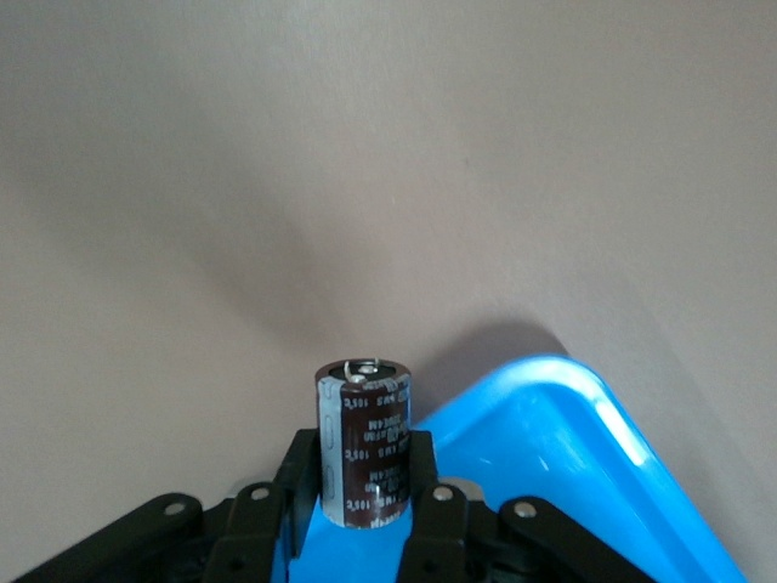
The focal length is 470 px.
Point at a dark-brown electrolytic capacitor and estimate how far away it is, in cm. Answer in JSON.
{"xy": [364, 436], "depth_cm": 13.7}
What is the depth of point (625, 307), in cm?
23.9
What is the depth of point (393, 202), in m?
0.227
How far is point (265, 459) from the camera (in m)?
0.255
